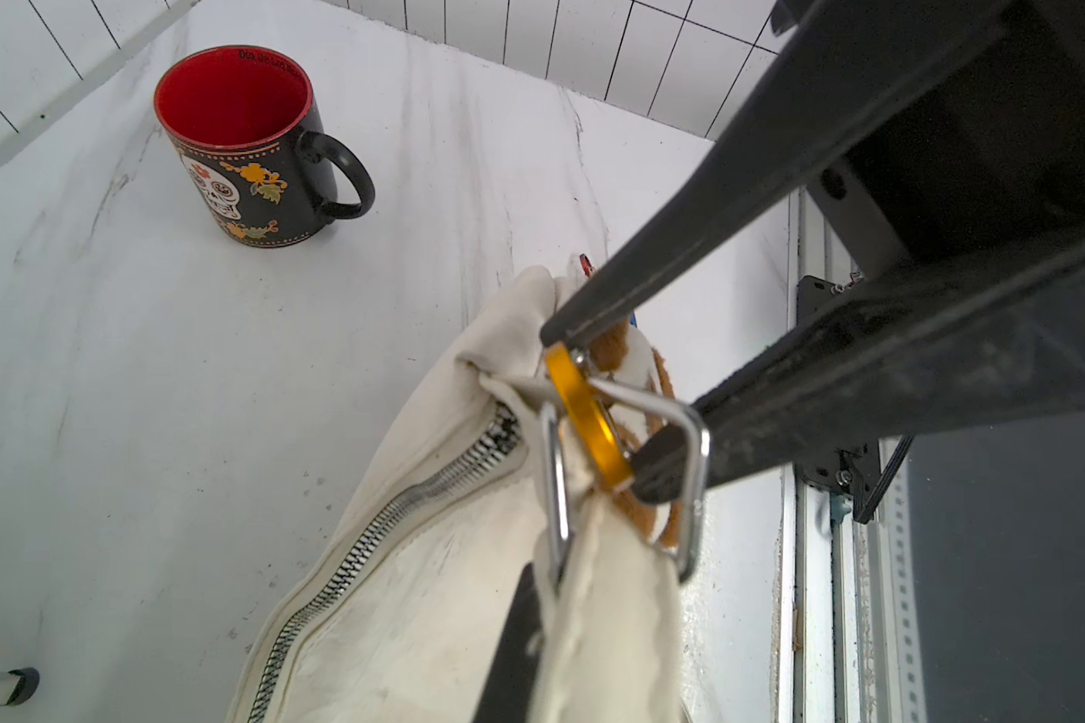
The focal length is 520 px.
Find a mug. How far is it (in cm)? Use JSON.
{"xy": [234, 98], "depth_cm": 40.0}
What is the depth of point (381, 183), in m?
0.488
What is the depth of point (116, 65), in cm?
50.3
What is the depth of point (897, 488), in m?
0.431
